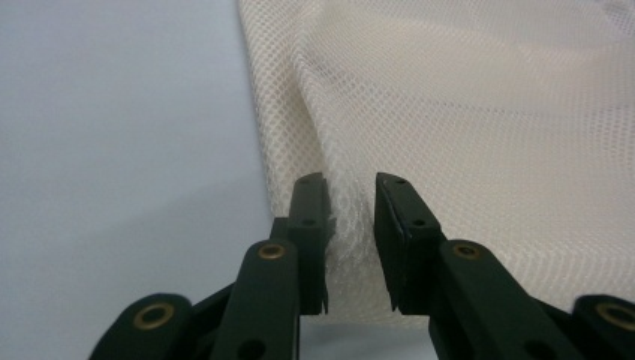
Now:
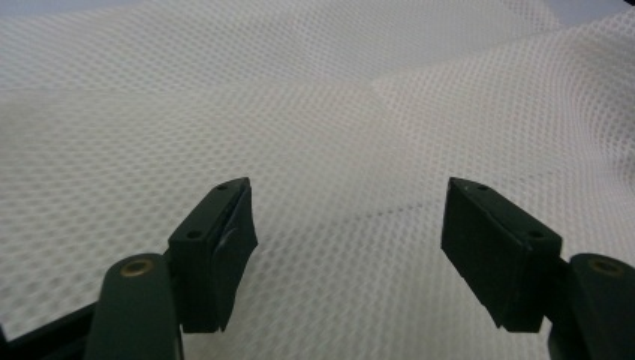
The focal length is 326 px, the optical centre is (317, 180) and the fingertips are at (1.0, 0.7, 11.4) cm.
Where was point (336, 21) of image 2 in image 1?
[490, 5]
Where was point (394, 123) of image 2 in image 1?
[531, 71]
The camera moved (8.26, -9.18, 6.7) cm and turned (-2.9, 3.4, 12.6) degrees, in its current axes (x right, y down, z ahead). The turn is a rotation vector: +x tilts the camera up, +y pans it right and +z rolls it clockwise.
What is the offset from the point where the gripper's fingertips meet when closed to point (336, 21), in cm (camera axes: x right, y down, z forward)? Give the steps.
Match in image 1: (490, 5)
Lens distortion: small
With the camera's turn undone = (490, 5) rotated by (2.9, -3.4, -12.6) degrees = (427, -44)
Parallax in x = 427 - 336 = 91 px
Pixels from centre = 427 - 317 = 110 px
Depth = (focal length * move right - pixels from centre * move ahead) / parallax = (326 * 8.26 - 110 * 6.7) / 91 = (2692.76 - 737) / 91 = 1955.76 / 91 = 21.5 cm
Right of the camera = (x - centre x) * depth / focal length = (336 - 317) * 21.5 / 326 = 1.3 cm
Down from the camera = (y - centre y) * depth / focal length = (21 - 180) * 21.5 / 326 = -10.5 cm
From the fingertips = (right, down, depth) - fingertips = (1.3, -10.5, 21.5) - (1.0, 0.7, 11.4) = (0.3, -11.2, 10.1) cm
Between the fingers? no
